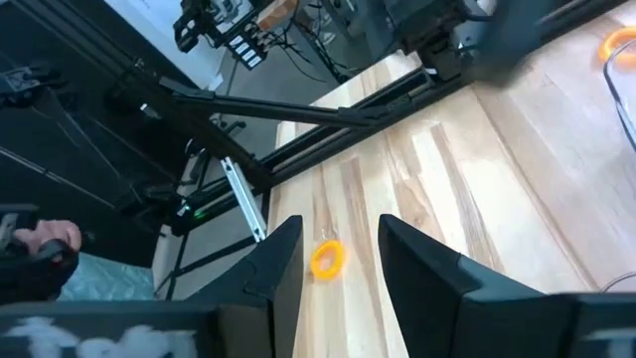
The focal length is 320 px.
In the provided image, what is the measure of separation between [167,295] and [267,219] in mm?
2033

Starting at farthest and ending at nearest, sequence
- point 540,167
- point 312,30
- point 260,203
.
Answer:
point 312,30 > point 260,203 > point 540,167

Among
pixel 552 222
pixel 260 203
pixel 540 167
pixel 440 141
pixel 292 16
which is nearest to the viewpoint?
pixel 552 222

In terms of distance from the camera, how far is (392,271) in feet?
0.318

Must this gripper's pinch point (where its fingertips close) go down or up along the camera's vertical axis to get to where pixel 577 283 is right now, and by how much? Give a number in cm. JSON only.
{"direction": "down", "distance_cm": 7.0}

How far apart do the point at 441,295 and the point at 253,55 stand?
5.584 ft

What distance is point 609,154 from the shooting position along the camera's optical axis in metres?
0.299

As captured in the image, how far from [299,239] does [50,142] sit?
2812 millimetres

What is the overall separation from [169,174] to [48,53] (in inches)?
48.44

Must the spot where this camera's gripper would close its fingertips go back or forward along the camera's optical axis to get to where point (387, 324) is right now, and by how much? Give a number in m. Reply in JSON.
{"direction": "forward", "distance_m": 0.229}

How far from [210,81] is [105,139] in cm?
148.7

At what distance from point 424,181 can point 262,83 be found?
2.666 m

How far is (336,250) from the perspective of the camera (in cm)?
43.2

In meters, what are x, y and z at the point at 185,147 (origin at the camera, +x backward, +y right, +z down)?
(-3.164, -1.288, -0.284)

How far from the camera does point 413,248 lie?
8.1 cm

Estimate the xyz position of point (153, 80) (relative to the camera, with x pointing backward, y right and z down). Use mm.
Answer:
(-440, -224, -133)

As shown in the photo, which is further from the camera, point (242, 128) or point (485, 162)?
point (242, 128)

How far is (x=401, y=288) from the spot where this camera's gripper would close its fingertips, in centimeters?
2.7

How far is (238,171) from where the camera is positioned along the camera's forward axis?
555 millimetres

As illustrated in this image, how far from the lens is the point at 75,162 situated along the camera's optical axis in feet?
7.538

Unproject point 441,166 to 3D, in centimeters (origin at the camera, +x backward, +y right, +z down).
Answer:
(-40.6, 15.8, -1.3)

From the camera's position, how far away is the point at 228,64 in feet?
12.725

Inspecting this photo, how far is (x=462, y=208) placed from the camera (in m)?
0.359

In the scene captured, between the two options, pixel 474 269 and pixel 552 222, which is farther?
pixel 552 222

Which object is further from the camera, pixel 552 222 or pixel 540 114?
pixel 540 114

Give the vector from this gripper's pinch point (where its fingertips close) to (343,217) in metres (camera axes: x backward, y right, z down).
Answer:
(-0.350, 0.028, 0.039)

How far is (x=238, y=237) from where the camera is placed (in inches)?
81.71
